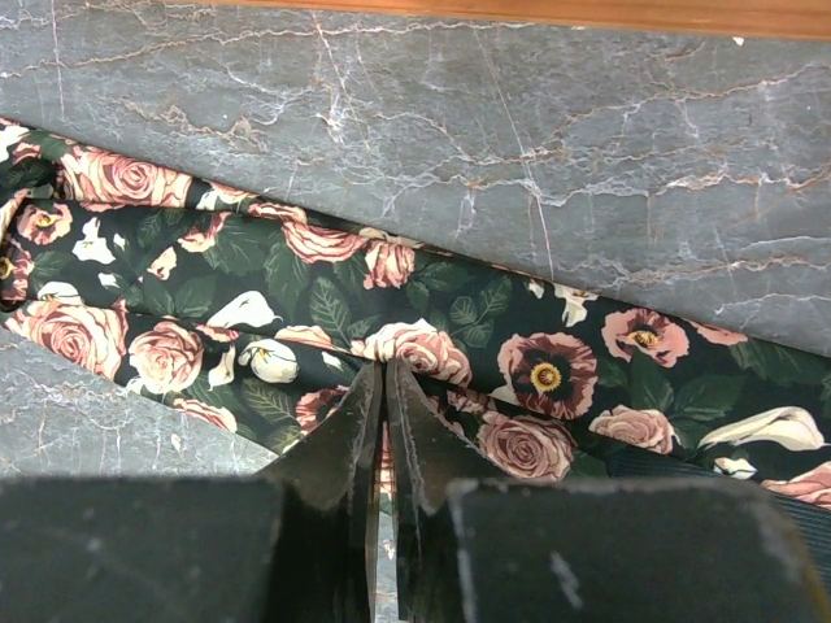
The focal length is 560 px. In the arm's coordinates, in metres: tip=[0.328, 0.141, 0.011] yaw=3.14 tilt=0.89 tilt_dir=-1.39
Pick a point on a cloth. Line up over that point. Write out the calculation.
Cloth: pixel (209, 292)
Spot straight below the gripper: (391, 373)
Gap right in the image ≈ -0.050 m
Gap up in the image ≈ 0.023 m
Image right, in the arm's axes = (cos(yaw), sin(yaw)) = (cos(3.14), sin(3.14)) = (-1.000, 0.002)
Image up, in the arm's axes = (-sin(yaw), cos(yaw)) = (-0.002, -1.000)
Move = gap right × image right + gap up × image up = -0.050 × (-1.000, 0.002) + 0.023 × (-0.002, -1.000) = (0.050, -0.023) m
Target = tip + move = (0.328, 0.141) + (0.050, -0.023) = (0.378, 0.118) m
Length of the move = √(0.050² + (-0.023)²) = 0.055 m
Already lined up (within 0.02 m)? 0.055 ≥ 0.02, so no
